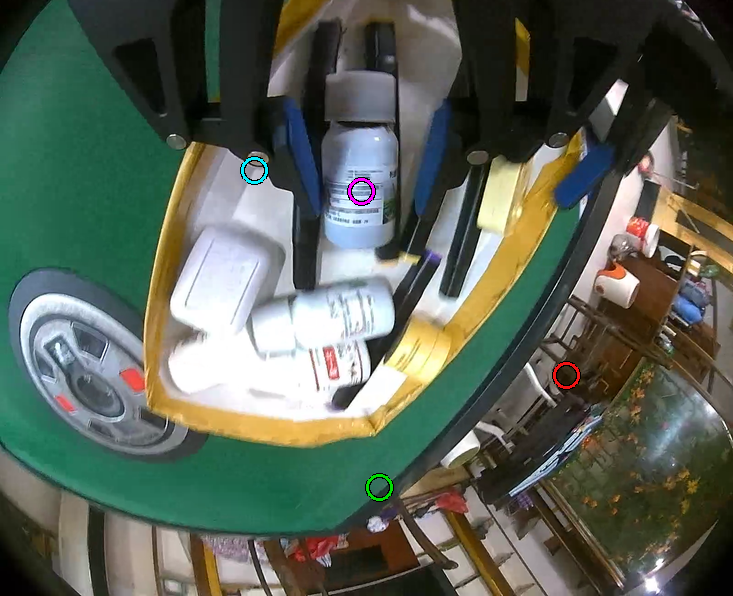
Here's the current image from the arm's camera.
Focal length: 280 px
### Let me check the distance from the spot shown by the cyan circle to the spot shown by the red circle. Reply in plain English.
Best guess: 213.6 cm.

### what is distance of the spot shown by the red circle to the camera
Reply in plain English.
154.5 cm.

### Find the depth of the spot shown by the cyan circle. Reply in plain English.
I'd estimate 12.8 cm.

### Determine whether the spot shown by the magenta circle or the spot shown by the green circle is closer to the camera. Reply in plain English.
That's the spot shown by the magenta circle.

